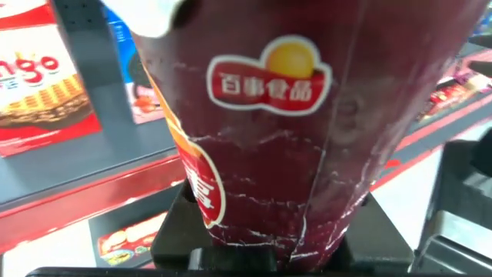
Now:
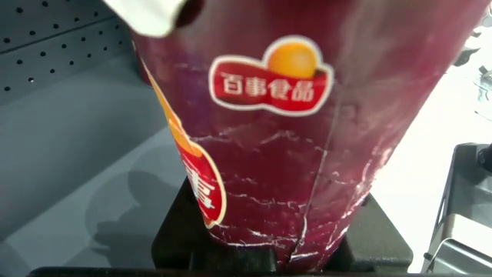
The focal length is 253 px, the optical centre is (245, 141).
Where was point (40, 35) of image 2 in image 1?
out of view
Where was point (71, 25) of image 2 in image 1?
out of view
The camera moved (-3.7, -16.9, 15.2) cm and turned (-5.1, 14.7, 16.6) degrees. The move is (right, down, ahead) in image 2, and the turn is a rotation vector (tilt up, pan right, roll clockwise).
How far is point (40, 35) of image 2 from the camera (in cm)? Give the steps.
Match in image 1: out of view, so can't triangulate
Estimated depth ≈ 25.8 cm
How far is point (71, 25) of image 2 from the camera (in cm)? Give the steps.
Match in image 1: out of view, so can't triangulate
Estimated depth ≈ 27.6 cm
